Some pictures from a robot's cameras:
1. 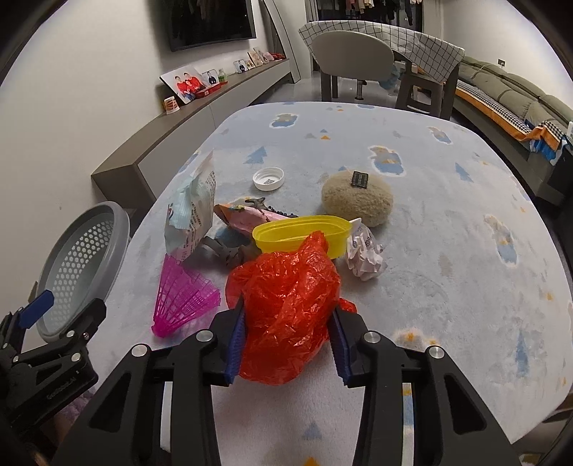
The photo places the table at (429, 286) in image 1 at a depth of 0.172 meters.
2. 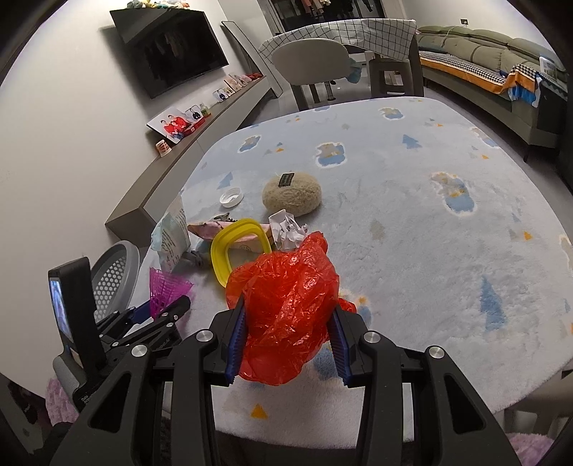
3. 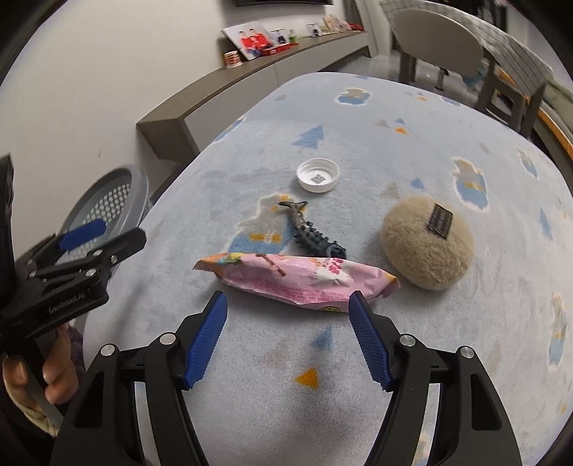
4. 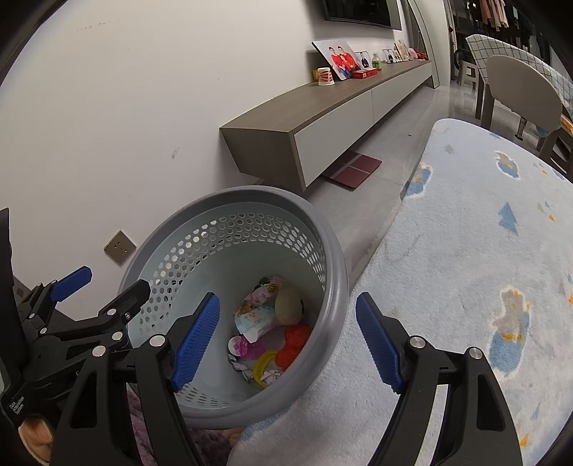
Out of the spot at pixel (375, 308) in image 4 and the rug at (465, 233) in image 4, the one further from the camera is the rug at (465, 233) in image 4.
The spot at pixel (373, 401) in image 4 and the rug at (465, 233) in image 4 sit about 0.181 meters from each other.
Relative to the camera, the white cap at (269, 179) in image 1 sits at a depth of 0.280 meters.
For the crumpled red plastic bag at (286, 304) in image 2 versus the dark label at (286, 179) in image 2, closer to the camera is the crumpled red plastic bag.
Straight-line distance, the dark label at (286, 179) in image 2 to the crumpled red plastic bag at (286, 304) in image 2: 0.201 meters.
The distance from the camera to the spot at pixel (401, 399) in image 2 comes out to 0.045 meters.
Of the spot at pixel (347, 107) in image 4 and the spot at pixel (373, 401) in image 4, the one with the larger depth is the spot at pixel (347, 107) in image 4.
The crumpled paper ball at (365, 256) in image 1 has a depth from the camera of 0.167 meters.
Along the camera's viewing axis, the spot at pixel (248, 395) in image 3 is 0.123 meters out.
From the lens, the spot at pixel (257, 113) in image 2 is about 2.183 meters away.
